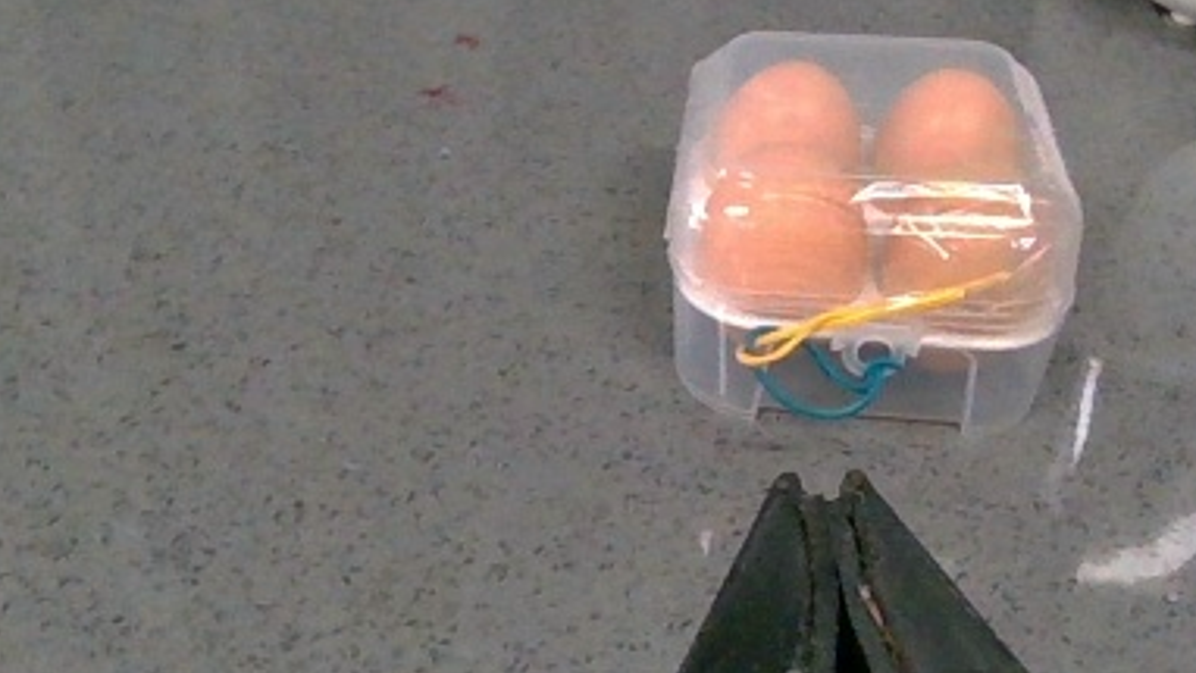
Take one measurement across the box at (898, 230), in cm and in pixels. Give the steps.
Actual size ≈ 9.9 cm
Endpoints: (668, 215), (1077, 243)
Size in pixels = √((1077 - 668)² + (243 - 215)²) = 410 px
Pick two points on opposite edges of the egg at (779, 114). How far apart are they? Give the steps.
Actual size ≈ 3.6 cm
Endpoints: (722, 113), (857, 116)
Size in pixels = √((857 - 722)² + (116 - 113)²) = 135 px
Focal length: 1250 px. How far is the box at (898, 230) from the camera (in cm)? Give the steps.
Distance = focal length · actual size / size in pixels = 1250 · 9.9 / 410 = 30.2 cm
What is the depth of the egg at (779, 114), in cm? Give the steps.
Distance = focal length · actual size / size in pixels = 1250 · 3.6 / 135 = 33.3 cm
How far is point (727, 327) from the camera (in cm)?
30.2
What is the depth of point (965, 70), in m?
0.342
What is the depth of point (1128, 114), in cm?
46.5
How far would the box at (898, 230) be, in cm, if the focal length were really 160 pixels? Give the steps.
Distance = focal length · actual size / size in pixels = 160 · 9.9 / 410 = 3.9 cm
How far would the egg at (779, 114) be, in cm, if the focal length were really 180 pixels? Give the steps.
Distance = focal length · actual size / size in pixels = 180 · 3.6 / 135 = 4.8 cm
